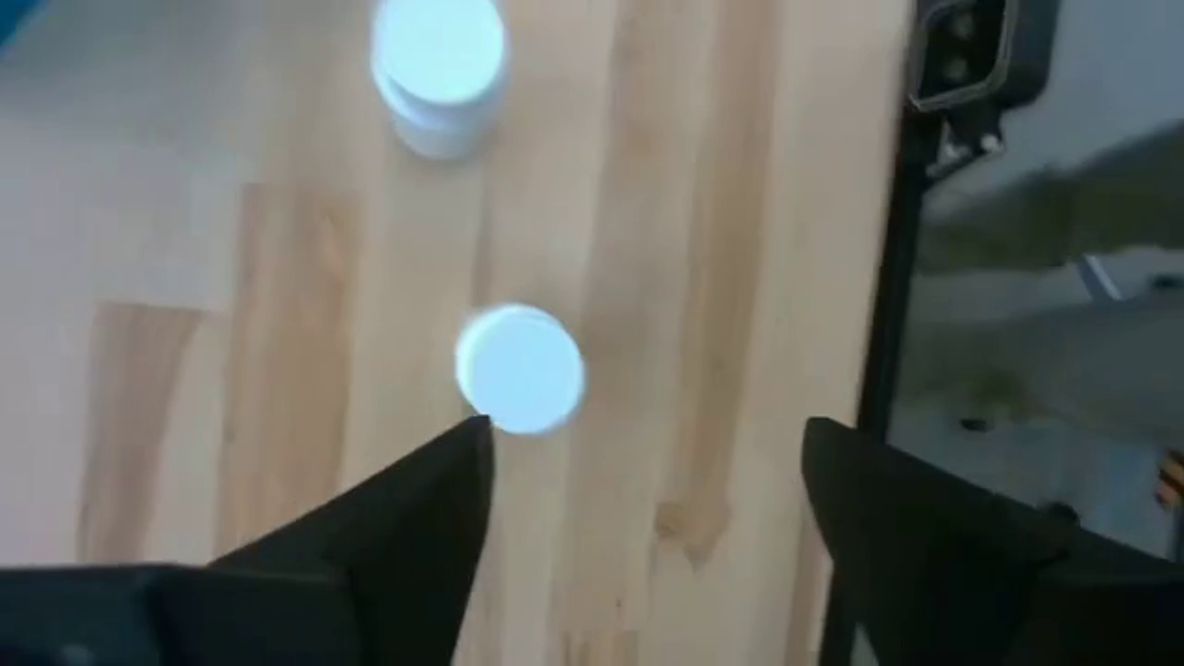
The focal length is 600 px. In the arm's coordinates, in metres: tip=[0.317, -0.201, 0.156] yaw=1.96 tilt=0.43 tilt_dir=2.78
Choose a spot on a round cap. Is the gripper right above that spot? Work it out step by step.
Round cap: at (520, 363)
Where the gripper would land: (546, 390)
Offset right in the image ≈ -0.008 m
Offset up in the image ≈ 0.009 m
Image right, in the arm's axes = (cos(yaw), sin(yaw)) = (cos(1.96), sin(1.96)) = (-0.379, 0.925)
Image up, in the arm's axes = (-sin(yaw), cos(yaw)) = (-0.925, -0.379)
Move = offset right · image right + offset up · image up = -0.008 · (-0.379, 0.925) + 0.009 · (-0.925, -0.379) = (-0.005, -0.011) m
Target = tip + move = (0.317, -0.201) + (-0.005, -0.011) = (0.312, -0.212) m
Length of the move = √((-0.005)² + (-0.011)²) = 0.012 m
Lined up (within 0.02 m)? 0.012 < 0.02, so yes
